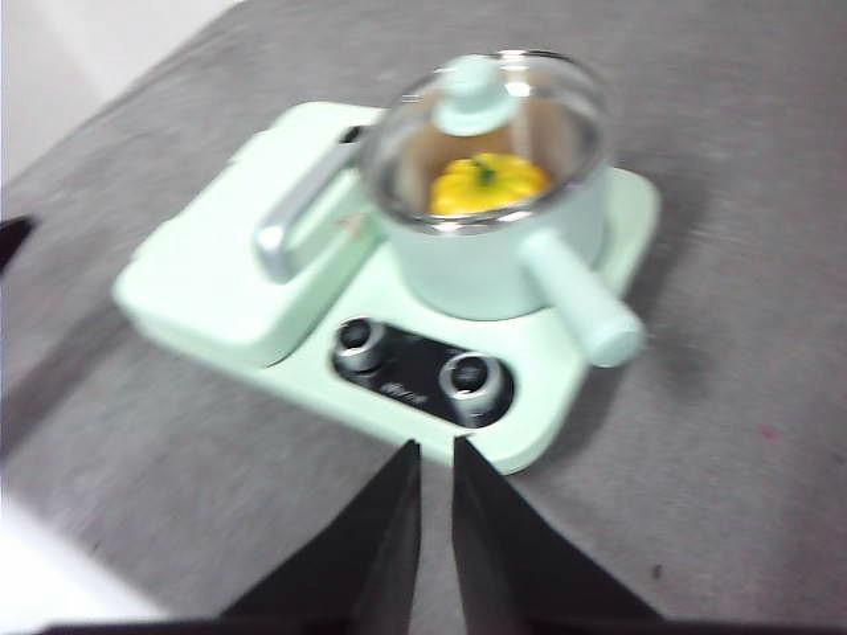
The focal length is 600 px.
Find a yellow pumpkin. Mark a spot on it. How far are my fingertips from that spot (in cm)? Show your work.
Where the fingertips would meet: at (438, 459), depth ≈ 12.3 cm
Yellow pumpkin: at (483, 181), depth ≈ 39.6 cm
Ahead = object depth - fingertip depth = 39.6 - 12.3 = 27.3 cm
Right of the fingertips ≈ 3.2 cm
Down from the fingertips ≈ -11.9 cm
Straight-line distance = sqrt(ahead^2 + right^2 + down^2) = sqrt(27.3^2 + 3.2^2 + (-11.9)^2) = 30.0 cm
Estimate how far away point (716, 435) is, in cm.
36.5
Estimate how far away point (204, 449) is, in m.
0.451
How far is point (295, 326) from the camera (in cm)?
40.9
